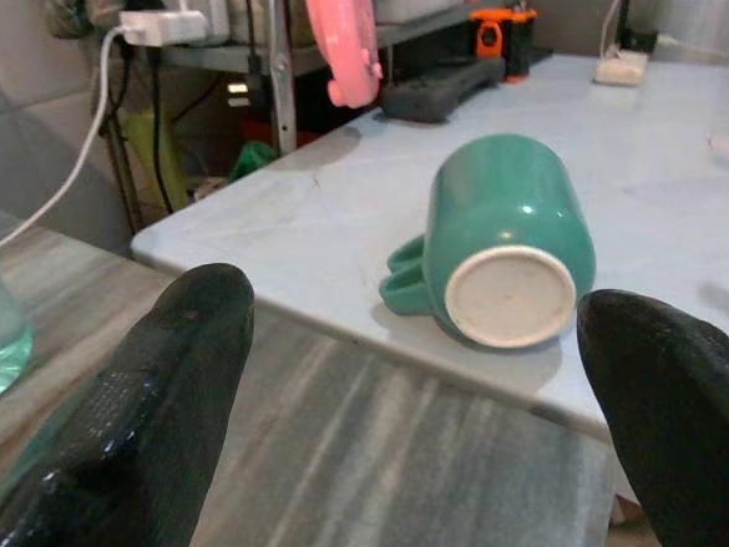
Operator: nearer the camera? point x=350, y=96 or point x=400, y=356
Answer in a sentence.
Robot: Looking at point x=350, y=96 and point x=400, y=356, what sits nearer the lens is point x=400, y=356.
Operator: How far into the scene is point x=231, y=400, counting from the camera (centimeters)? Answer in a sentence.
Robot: The camera is separated from point x=231, y=400 by 9.0 centimetres.
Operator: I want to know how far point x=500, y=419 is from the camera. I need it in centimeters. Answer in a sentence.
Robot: Point x=500, y=419 is at a depth of 20.7 centimetres.
